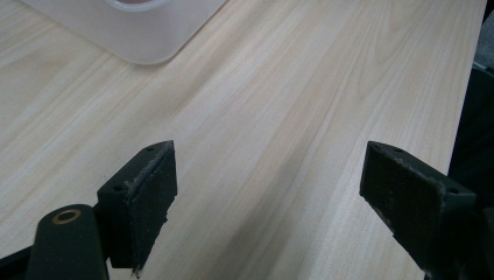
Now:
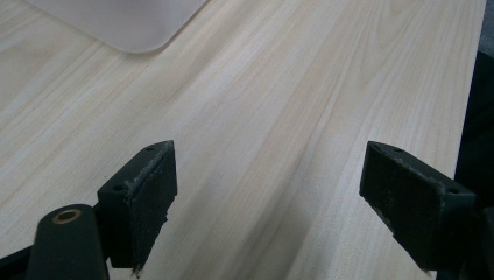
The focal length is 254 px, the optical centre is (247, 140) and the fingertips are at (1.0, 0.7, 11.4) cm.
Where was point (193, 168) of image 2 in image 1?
[196, 177]
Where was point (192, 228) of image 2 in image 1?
[193, 233]
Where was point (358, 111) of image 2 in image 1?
[354, 126]
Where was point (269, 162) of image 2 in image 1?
[268, 173]
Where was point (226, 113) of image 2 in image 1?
[228, 125]
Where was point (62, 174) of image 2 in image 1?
[72, 179]
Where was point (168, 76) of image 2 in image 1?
[174, 87]
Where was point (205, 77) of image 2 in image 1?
[209, 89]
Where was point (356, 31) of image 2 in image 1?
[355, 47]
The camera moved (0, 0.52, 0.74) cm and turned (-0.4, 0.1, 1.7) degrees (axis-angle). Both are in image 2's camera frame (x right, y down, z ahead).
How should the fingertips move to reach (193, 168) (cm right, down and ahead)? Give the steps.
In image 1: (196, 177)
Lens distortion: small
With the camera's turn undone = (196, 177) rotated by (0.4, -0.1, -1.7) degrees = (197, 177)
Parallax in y = 177 - 168 = 9 px, too small to triangulate
Depth by eye: about 13.1 cm
Right of the camera = (x - centre x) * depth / focal length = (193 - 247) * 13.1 / 254 = -2.8 cm
Down from the camera = (y - centre y) * depth / focal length = (168 - 140) * 13.1 / 254 = 1.4 cm
Offset = (right, down, depth) - fingertips = (-2.8, 1.4, 13.1) - (1.0, 0.7, 11.4) = (-3.8, 0.7, 1.7) cm
Between the fingers? maybe
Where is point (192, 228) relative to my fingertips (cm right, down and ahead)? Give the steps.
In image 1: (193, 233)
Lens distortion: small
With the camera's turn undone = (193, 233) rotated by (0.4, -0.1, -1.7) degrees = (195, 233)
Parallax in y = 233 - 228 = 5 px, too small to triangulate
Depth by eye: about 11.9 cm
Right of the camera = (x - centre x) * depth / focal length = (192 - 247) * 11.9 / 254 = -2.6 cm
Down from the camera = (y - centre y) * depth / focal length = (228 - 140) * 11.9 / 254 = 4.1 cm
Offset = (right, down, depth) - fingertips = (-2.6, 4.1, 11.9) - (1.0, 0.7, 11.4) = (-3.6, 3.4, 0.5) cm
Between the fingers? no
